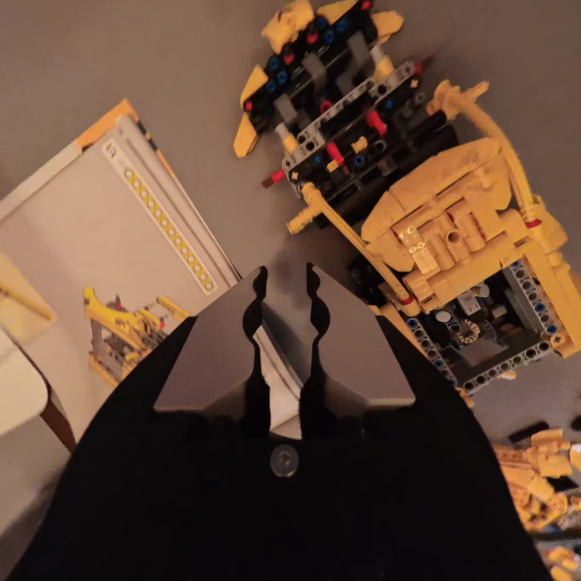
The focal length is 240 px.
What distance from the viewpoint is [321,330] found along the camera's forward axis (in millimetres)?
106

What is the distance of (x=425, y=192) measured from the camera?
0.109m

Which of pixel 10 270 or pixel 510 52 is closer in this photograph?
pixel 510 52

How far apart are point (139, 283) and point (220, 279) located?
0.065m

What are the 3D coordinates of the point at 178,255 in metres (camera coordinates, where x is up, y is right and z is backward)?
(0.027, -0.085, -0.187)

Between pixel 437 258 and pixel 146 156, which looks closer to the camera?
pixel 437 258

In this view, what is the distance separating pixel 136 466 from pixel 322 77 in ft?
0.612

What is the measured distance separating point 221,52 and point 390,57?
0.108m

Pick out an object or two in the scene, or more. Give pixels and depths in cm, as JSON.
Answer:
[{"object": "grey worktop", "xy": [157, 63], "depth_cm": 16.2}, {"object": "half-built yellow model", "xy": [424, 220], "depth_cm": 11.2}]

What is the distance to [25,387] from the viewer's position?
21.6cm

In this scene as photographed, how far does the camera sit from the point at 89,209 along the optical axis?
0.601 ft

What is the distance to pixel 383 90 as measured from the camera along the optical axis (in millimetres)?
139

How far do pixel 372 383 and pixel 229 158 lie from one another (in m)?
0.171

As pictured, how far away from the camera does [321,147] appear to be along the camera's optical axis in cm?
14.4

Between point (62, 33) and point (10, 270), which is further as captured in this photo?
point (10, 270)

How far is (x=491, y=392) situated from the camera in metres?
0.200

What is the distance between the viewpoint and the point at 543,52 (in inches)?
5.90

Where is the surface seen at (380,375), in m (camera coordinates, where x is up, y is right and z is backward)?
(-0.025, 0.026, -0.072)
